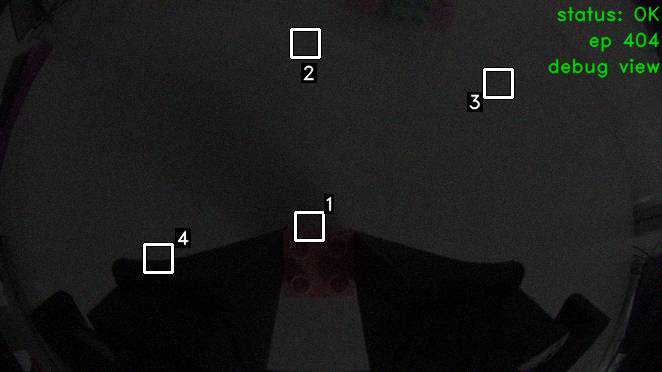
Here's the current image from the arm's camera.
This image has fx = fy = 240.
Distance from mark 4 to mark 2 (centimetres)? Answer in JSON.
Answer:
{"estimate_cm": 17.1}
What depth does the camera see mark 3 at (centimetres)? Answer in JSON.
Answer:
{"estimate_cm": 15.7}
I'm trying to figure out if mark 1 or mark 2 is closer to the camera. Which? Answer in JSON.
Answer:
{"estimate": "mark 1"}
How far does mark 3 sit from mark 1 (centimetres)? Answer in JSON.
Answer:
{"estimate_cm": 19.8}
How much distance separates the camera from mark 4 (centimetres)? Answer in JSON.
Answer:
{"estimate_cm": 10.9}
